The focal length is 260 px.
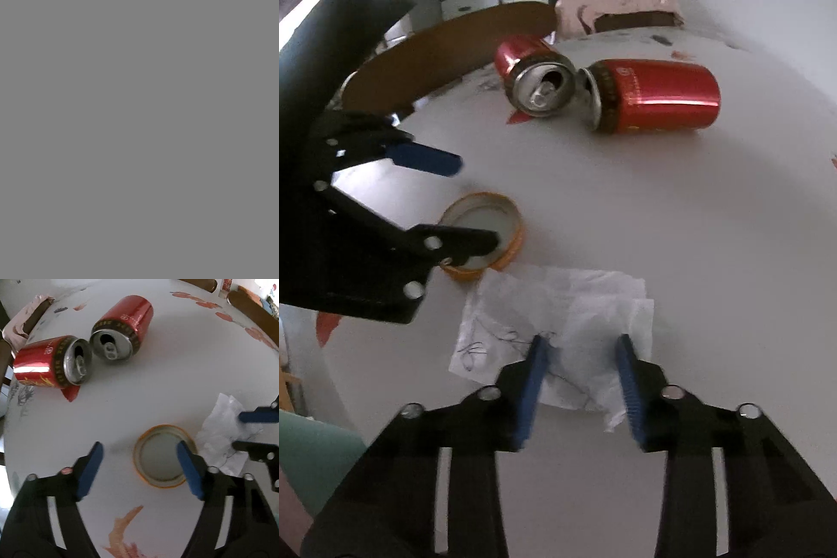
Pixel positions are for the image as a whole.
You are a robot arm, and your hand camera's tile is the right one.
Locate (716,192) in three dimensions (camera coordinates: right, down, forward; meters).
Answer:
(0.115, -0.064, 0.160)

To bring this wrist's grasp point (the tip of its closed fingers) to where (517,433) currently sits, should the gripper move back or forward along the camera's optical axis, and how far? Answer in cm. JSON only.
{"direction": "back", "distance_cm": 6.3}

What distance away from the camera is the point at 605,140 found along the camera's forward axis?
186 millimetres

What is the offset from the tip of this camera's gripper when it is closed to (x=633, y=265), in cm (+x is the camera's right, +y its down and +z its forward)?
(3.0, -4.4, 1.4)

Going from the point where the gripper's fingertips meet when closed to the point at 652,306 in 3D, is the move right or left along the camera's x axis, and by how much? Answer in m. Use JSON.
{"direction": "right", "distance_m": 0.035}

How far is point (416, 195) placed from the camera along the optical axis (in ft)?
0.58

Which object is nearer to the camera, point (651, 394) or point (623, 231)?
point (651, 394)

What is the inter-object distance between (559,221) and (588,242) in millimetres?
23

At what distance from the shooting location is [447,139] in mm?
205

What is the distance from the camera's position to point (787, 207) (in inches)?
6.04

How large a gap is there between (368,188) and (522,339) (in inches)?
8.33

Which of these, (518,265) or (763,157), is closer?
(518,265)

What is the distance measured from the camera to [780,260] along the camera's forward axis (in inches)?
5.34

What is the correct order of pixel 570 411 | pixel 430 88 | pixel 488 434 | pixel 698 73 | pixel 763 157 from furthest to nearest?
pixel 430 88 > pixel 763 157 > pixel 698 73 > pixel 570 411 > pixel 488 434

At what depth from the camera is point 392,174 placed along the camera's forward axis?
0.637ft

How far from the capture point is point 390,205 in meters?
0.18

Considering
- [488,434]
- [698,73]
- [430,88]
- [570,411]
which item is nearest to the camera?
[488,434]

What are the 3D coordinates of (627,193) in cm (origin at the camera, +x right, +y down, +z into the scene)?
(4.5, -5.6, 16.3)

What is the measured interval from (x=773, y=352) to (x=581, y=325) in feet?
0.39

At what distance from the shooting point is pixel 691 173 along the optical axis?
168 millimetres

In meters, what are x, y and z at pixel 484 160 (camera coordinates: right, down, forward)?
(-0.058, -0.091, 0.186)

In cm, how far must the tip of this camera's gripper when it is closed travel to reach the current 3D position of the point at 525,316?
3.3

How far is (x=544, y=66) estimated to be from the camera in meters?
0.15

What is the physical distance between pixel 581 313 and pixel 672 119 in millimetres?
159

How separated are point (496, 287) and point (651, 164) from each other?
0.455 ft

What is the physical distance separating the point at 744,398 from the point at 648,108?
7.60 inches

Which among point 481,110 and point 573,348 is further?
point 481,110
